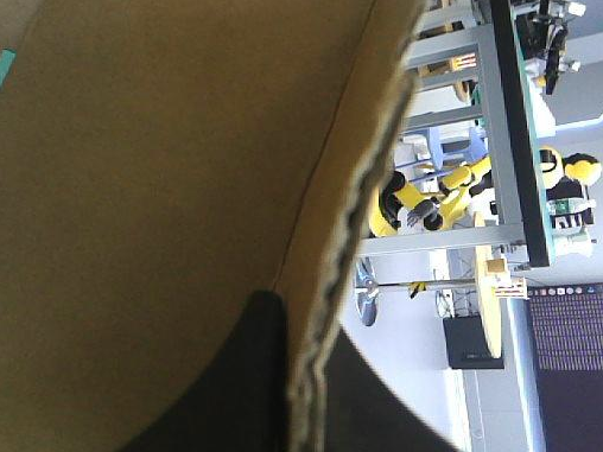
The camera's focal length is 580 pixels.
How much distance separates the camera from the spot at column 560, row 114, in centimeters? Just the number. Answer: 476.7
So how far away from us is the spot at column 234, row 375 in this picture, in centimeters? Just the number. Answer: 8.7
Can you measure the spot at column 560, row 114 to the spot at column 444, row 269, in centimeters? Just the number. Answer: 156.6
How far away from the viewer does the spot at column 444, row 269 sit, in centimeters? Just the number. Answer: 474.7
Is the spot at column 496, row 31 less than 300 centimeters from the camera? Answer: yes
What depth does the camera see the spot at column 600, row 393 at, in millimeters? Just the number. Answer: 4776
